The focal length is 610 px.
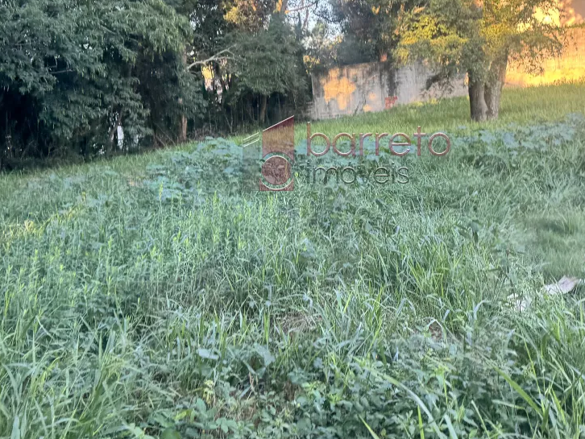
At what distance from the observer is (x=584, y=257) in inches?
115

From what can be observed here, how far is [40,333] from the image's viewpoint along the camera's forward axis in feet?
7.60

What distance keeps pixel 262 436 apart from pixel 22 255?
6.62 feet

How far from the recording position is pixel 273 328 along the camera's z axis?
2.40 metres

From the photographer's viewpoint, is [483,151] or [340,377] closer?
[340,377]

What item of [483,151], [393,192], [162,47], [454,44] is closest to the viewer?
[393,192]

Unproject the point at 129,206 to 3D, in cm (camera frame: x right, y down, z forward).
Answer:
(-117, -11, 456)

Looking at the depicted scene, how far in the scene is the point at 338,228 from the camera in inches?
144

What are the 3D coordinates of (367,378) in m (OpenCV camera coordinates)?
(0.23, 0.47, 1.85)

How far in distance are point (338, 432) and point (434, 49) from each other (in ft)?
27.3

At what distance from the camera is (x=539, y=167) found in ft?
15.9

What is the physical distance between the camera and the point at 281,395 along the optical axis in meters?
1.97

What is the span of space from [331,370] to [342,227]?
1.72 m

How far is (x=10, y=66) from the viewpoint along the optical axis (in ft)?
30.6

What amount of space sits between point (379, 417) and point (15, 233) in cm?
291

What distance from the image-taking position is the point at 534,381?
5.72 feet

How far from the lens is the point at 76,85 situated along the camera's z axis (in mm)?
10992

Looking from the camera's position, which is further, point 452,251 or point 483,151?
point 483,151

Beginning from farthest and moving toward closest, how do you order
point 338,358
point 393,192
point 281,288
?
point 393,192 → point 281,288 → point 338,358

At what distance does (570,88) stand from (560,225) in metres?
9.61

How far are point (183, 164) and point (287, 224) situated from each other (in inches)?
106

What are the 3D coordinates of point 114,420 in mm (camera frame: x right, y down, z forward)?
(-463, 525, 1728)

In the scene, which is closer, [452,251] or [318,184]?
[452,251]
